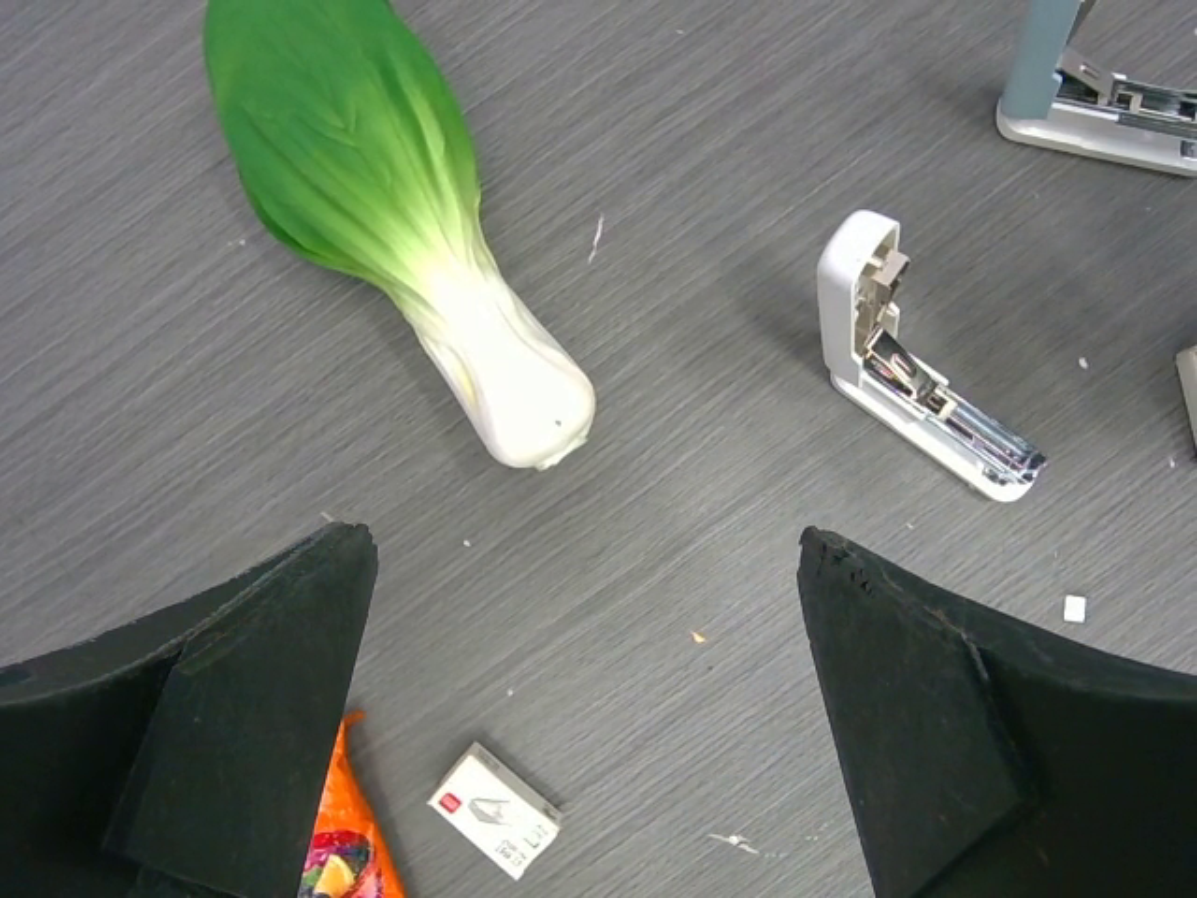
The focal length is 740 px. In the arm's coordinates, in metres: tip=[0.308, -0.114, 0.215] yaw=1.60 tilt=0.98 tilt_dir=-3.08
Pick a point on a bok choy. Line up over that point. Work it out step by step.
Bok choy: pixel (343, 122)
Where the gripper would land: (607, 533)
Gap right in the image ≈ -0.104 m
Gap up in the image ≈ 0.167 m
Image right, in the arm's axes = (cos(yaw), sin(yaw)) = (cos(1.60), sin(1.60)) = (-0.029, 1.000)
Image up, in the arm's axes = (-sin(yaw), cos(yaw)) = (-1.000, -0.029)
Move = gap right · image right + gap up · image up = -0.104 · (-0.029, 1.000) + 0.167 · (-1.000, -0.029) = (-0.164, -0.109) m
Goal = tip + move = (0.308, -0.114) + (-0.164, -0.109) = (0.144, -0.223) m
Length of the move = √((-0.164)² + (-0.109)²) = 0.197 m
Already lined up (within 0.02 m)? 0.197 ≥ 0.02, so no
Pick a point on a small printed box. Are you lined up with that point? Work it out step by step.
Small printed box: pixel (483, 799)
Where the gripper would land: (607, 533)
Gap right in the image ≈ -0.055 m
Gap up in the image ≈ -0.117 m
Image right, in the arm's axes = (cos(yaw), sin(yaw)) = (cos(1.60), sin(1.60)) = (-0.029, 1.000)
Image up, in the arm's axes = (-sin(yaw), cos(yaw)) = (-1.000, -0.029)
Move = gap right · image right + gap up · image up = -0.055 · (-0.029, 1.000) + (-0.117) · (-1.000, -0.029) = (0.119, -0.052) m
Goal = tip + move = (0.308, -0.114) + (0.119, -0.052) = (0.427, -0.166) m
Length of the move = √(0.119² + (-0.052)²) = 0.130 m
Lined up (within 0.02 m)? 0.130 ≥ 0.02, so no
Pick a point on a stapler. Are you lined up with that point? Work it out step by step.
Stapler: pixel (879, 375)
Where the gripper would land: (607, 533)
Gap right in the image ≈ 0.119 m
Gap up in the image ≈ 0.068 m
Image right, in the arm's axes = (cos(yaw), sin(yaw)) = (cos(1.60), sin(1.60)) = (-0.029, 1.000)
Image up, in the arm's axes = (-sin(yaw), cos(yaw)) = (-1.000, -0.029)
Move = gap right · image right + gap up · image up = 0.119 · (-0.029, 1.000) + 0.068 · (-1.000, -0.029) = (-0.071, 0.117) m
Goal = tip + move = (0.308, -0.114) + (-0.071, 0.117) = (0.237, 0.003) m
Length of the move = √((-0.071)² + 0.117²) = 0.137 m
Lined up (within 0.02 m)? 0.137 ≥ 0.02, so no
